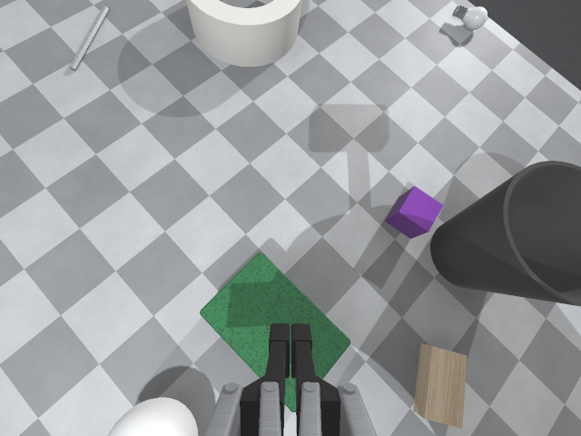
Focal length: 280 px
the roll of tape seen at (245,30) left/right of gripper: left
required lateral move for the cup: right
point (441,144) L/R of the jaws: right
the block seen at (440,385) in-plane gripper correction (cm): 11.6 to the right / 6.8 down
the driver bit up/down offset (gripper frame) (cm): 22.6 up
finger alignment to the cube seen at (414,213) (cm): 10.5 to the right / 6.0 up
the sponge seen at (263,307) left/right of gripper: left
